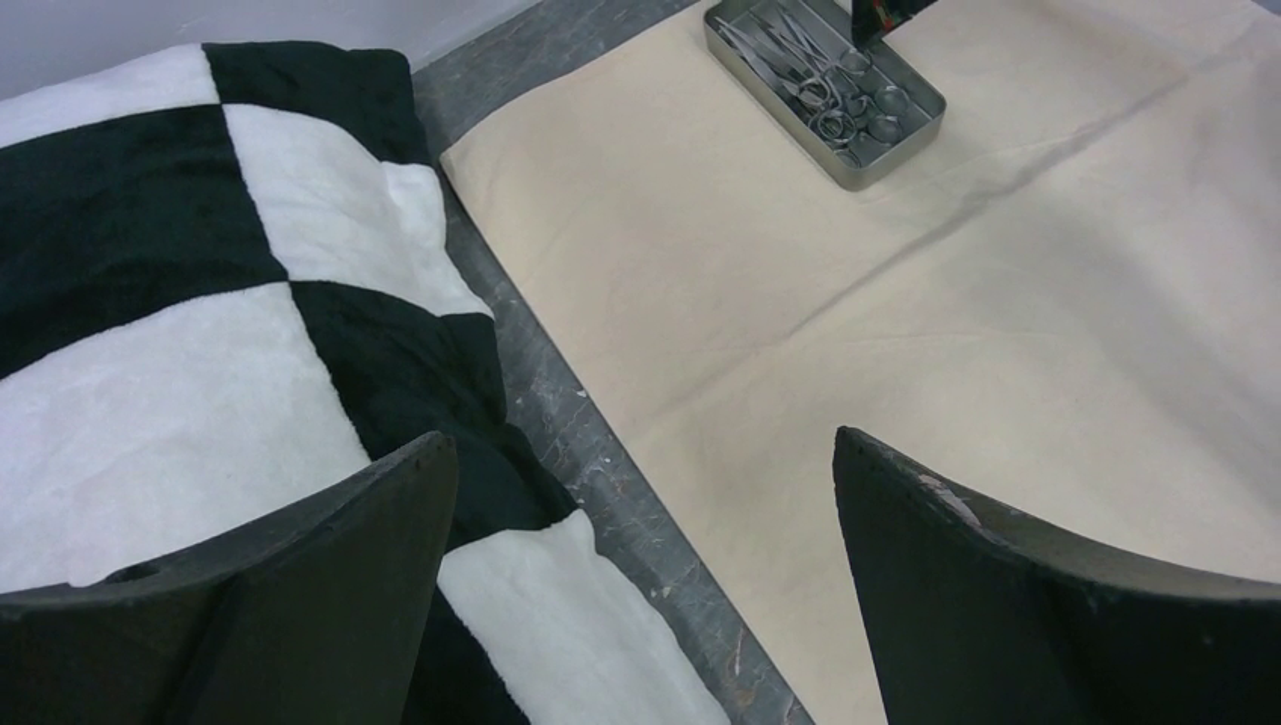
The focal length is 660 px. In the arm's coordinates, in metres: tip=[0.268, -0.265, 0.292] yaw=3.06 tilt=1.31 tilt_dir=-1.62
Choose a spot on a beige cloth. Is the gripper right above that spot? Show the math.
Beige cloth: at (1006, 310)
Spot straight below the gripper: (694, 578)
Gap right in the picture ≈ 0.218 m
Gap up in the picture ≈ 0.167 m
Picture right, in the arm's axes = (cos(yaw), sin(yaw)) = (cos(3.06), sin(3.06)) = (-0.997, 0.082)
Picture up, in the arm's axes = (-sin(yaw), cos(yaw)) = (-0.082, -0.997)
Move = gap right × picture right + gap up × picture up = 0.218 × (-0.997, 0.082) + 0.167 × (-0.082, -0.997) = (-0.231, -0.149) m
Target = tip + move = (0.268, -0.265) + (-0.231, -0.149) = (0.037, -0.414) m
Distance to move = √((-0.231)² + (-0.149)²) = 0.275 m
Lined up (within 0.02 m)? 0.275 ≥ 0.02, so no
